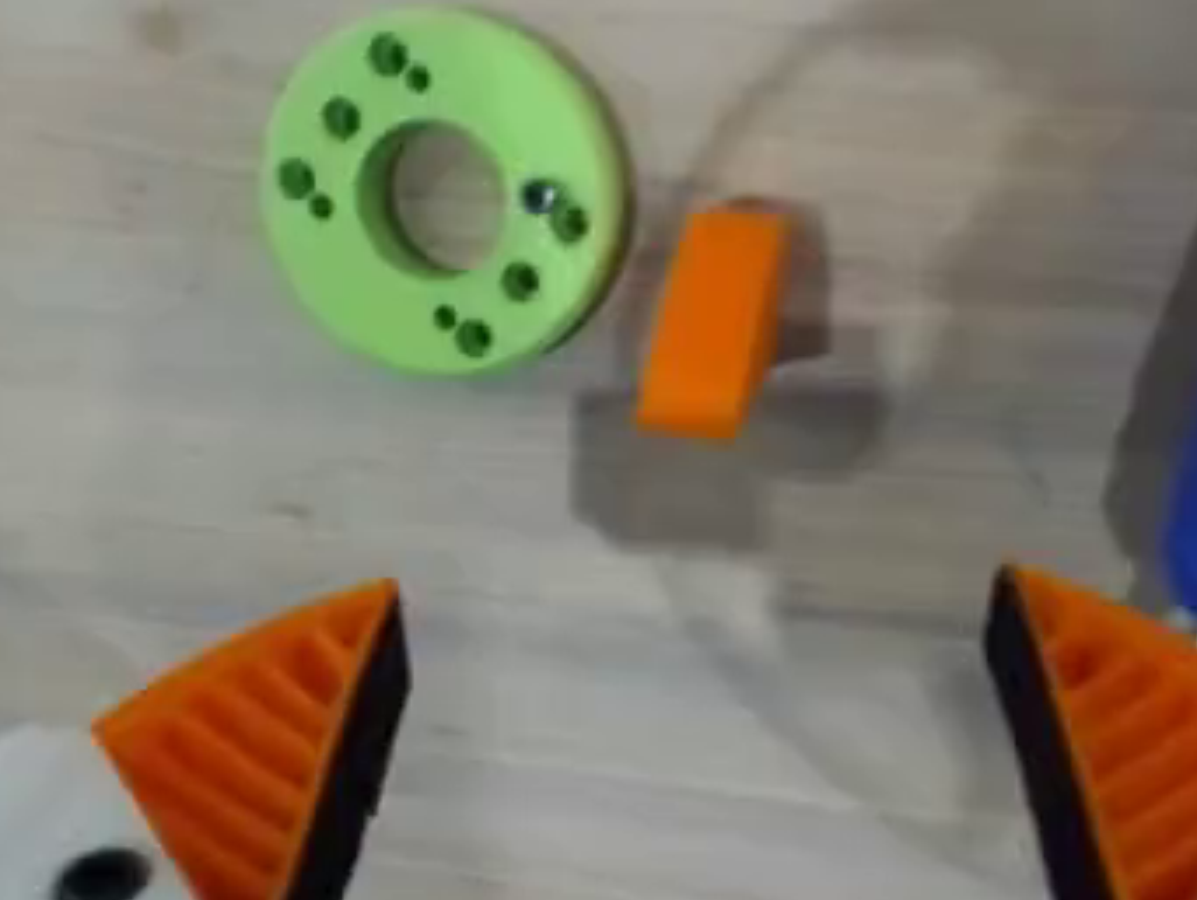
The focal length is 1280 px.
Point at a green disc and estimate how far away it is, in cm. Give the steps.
Pixel: (428, 68)
Edges: (260, 192), (624, 192)
Size in pixels = 624 - 260 = 364 px
True size ~ 9.0 cm
Depth = focal length * true size / size in pixels = 1280 * 9.0 / 364 = 31.6 cm
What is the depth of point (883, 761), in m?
0.36
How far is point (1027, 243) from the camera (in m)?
0.31
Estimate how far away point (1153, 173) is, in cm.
30.1
